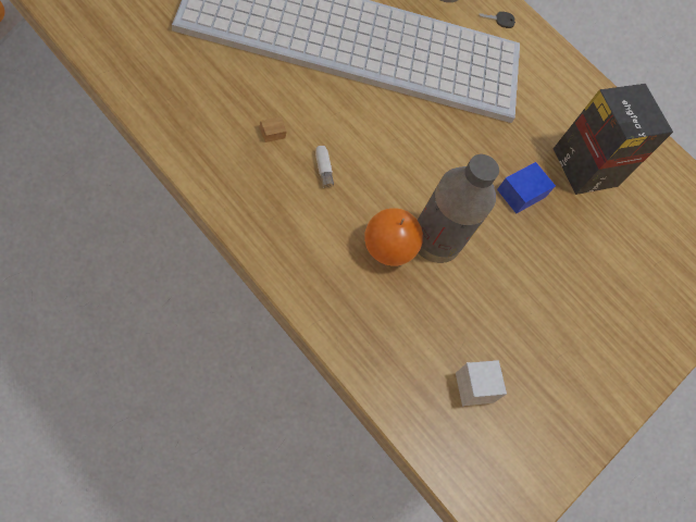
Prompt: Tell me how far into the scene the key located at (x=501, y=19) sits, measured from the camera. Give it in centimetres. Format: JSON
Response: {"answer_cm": 97.7}

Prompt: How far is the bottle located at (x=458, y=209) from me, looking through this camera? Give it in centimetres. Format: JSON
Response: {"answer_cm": 69.5}

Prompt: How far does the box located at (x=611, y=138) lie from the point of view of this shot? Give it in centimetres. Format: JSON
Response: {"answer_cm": 79.1}

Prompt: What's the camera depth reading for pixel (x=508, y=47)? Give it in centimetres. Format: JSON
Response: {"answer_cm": 93.6}

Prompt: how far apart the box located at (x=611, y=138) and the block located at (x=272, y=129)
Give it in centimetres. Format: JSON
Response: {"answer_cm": 38.0}

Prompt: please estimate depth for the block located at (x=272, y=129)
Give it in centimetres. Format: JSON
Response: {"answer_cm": 80.6}

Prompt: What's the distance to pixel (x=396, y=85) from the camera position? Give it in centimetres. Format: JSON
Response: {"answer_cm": 87.4}

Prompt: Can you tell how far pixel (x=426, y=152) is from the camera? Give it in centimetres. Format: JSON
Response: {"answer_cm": 85.4}

